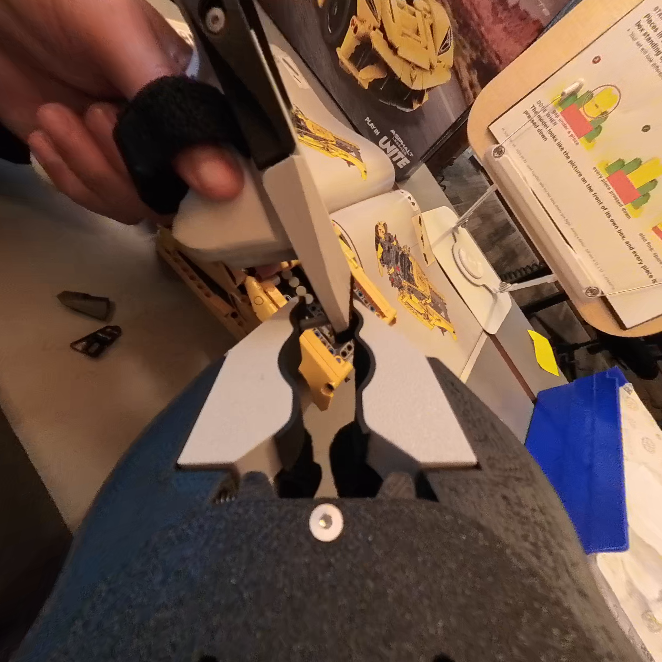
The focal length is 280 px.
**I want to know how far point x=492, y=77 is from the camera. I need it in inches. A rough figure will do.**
approximately 13 inches

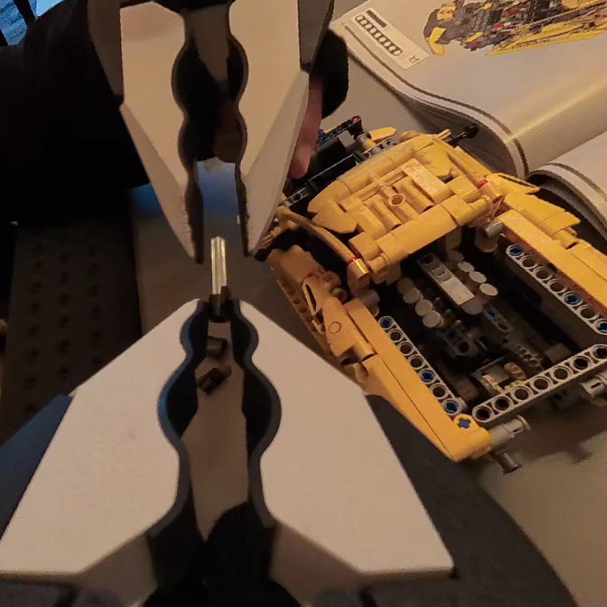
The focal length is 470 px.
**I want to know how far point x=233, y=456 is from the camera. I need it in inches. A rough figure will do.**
approximately 10 inches

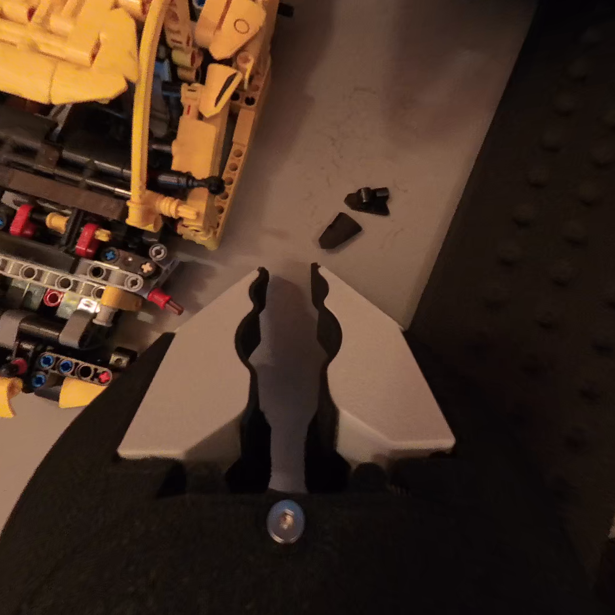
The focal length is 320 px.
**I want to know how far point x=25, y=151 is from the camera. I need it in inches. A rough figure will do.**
approximately 5 inches

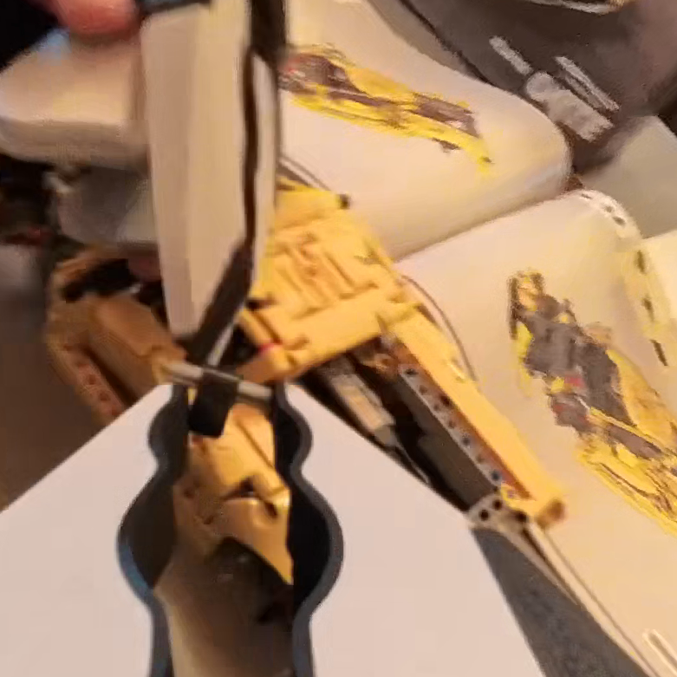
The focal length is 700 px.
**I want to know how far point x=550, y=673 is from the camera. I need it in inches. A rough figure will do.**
approximately 3 inches

